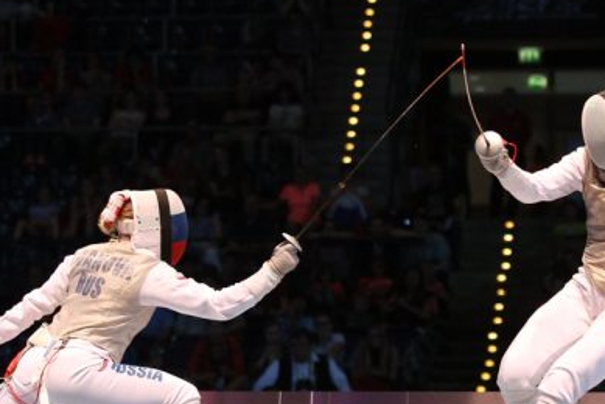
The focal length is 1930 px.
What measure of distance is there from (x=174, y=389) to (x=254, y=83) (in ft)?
27.9

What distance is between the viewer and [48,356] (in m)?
7.79

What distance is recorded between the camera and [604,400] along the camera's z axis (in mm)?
10153

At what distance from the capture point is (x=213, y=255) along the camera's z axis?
14062mm

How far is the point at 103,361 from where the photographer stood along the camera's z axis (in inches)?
307

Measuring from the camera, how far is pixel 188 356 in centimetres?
1309

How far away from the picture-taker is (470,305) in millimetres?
14451

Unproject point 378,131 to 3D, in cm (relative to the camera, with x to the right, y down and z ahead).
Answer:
(64, -59, 1614)

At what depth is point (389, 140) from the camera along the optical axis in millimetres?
15975

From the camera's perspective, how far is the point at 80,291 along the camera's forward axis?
26.2 feet

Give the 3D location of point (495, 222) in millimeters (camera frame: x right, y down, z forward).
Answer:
(1517, 165, 15189)

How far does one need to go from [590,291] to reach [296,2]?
31.0 ft

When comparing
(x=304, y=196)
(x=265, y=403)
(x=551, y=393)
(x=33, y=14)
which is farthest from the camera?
(x=33, y=14)

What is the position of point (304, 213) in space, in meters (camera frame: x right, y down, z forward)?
(0.01, 0.09, 14.56)

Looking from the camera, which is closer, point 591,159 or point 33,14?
point 591,159

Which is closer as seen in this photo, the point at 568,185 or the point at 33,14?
the point at 568,185

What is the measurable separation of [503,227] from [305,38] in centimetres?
269

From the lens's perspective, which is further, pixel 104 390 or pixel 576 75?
pixel 576 75

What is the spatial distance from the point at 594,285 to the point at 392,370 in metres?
5.23

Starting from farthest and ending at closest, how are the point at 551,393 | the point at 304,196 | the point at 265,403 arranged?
the point at 304,196, the point at 265,403, the point at 551,393

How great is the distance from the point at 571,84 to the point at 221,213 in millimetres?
5833

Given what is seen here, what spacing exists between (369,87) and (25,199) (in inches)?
124

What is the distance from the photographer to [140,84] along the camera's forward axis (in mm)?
16254
